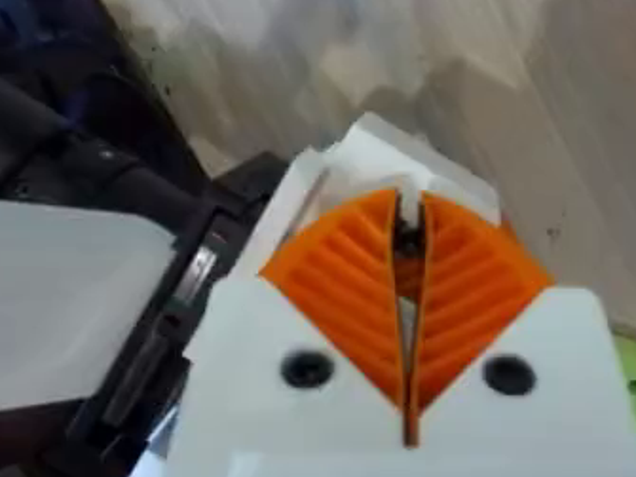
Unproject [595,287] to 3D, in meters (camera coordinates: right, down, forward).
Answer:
(0.153, 0.028, 0.374)

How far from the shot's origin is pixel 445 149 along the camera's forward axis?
0.375 metres

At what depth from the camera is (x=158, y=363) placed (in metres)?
0.232

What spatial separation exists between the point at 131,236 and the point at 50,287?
0.027 meters

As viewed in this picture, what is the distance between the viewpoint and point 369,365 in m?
0.138

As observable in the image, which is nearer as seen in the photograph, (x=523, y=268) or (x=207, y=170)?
(x=523, y=268)

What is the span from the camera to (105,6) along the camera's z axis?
0.413m

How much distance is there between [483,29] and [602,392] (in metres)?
0.261

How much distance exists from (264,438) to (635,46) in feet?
0.945

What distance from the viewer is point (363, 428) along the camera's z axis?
121 mm

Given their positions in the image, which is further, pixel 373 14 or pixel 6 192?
pixel 373 14

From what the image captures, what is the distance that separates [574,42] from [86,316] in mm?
259

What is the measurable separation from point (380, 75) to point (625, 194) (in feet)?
0.477

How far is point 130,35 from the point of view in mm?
415

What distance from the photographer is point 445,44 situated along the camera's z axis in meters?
0.354

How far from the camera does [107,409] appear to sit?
0.235 meters

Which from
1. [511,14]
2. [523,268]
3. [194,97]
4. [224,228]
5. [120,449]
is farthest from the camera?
[194,97]

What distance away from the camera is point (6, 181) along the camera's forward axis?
23.2cm

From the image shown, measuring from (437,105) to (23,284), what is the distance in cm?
24.0

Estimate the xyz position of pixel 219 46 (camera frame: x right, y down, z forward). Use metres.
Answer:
(-0.056, -0.110, 0.398)

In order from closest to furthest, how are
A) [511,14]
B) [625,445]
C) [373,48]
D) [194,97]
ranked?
[625,445], [511,14], [373,48], [194,97]

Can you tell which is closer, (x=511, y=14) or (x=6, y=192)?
(x=6, y=192)

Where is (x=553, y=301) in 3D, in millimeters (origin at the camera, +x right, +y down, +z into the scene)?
(51, 14, 147)
